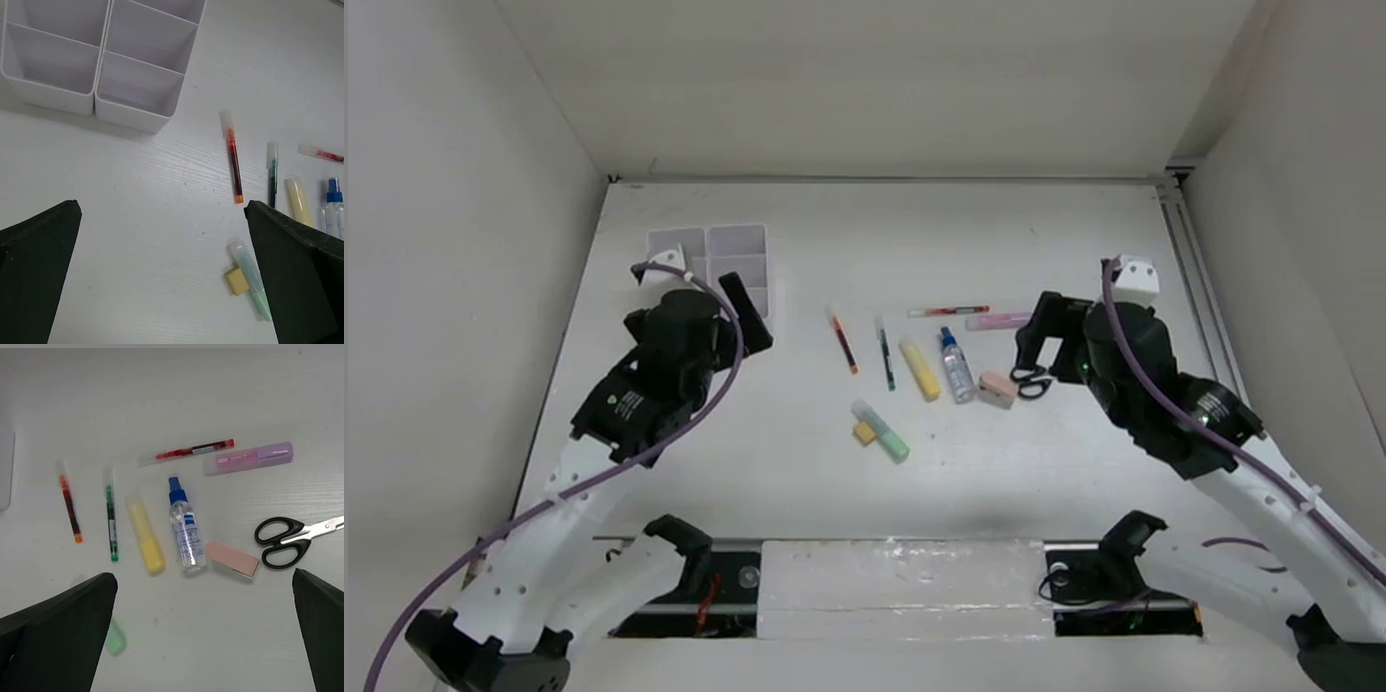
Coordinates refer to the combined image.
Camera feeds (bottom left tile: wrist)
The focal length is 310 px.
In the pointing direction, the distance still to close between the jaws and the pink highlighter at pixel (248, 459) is 26 centimetres.
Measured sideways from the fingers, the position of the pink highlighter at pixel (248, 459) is 5 centimetres right.
